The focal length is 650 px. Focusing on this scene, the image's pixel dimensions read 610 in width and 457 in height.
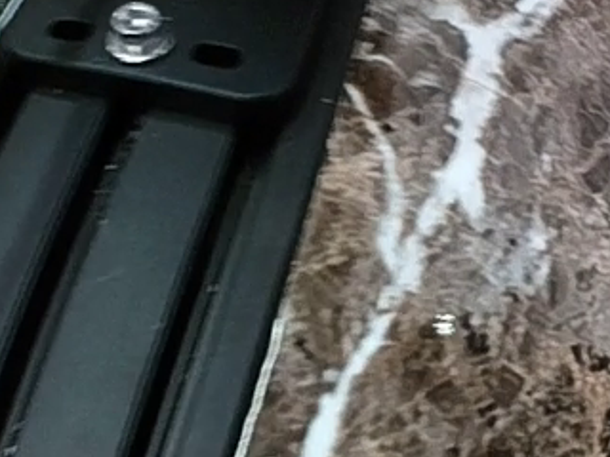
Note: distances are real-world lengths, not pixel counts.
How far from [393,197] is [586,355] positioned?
50 mm

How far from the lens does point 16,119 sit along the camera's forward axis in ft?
0.446

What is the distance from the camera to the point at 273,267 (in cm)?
12.4

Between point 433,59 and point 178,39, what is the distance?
2.31 inches

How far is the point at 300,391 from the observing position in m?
0.114

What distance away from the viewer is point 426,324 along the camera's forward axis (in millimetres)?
121

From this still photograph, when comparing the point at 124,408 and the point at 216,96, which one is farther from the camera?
the point at 216,96

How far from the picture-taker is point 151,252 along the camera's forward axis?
0.123 metres

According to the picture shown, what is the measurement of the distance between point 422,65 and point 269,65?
3.8 centimetres

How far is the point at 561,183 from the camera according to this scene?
0.447ft

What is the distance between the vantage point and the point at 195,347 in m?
0.117

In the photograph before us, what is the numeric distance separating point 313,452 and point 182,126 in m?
0.072

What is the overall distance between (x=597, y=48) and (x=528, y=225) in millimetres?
61

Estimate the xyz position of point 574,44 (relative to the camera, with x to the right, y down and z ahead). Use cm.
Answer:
(7.0, -4.8, 15.5)

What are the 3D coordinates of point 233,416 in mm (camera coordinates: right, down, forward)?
(-12, 33, 111)

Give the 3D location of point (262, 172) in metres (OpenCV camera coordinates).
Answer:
(-0.009, -0.011, 0.133)

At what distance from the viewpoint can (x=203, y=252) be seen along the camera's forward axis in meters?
0.124

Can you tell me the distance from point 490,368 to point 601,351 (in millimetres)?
25

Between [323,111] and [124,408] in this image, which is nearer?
[124,408]

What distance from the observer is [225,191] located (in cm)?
13.1
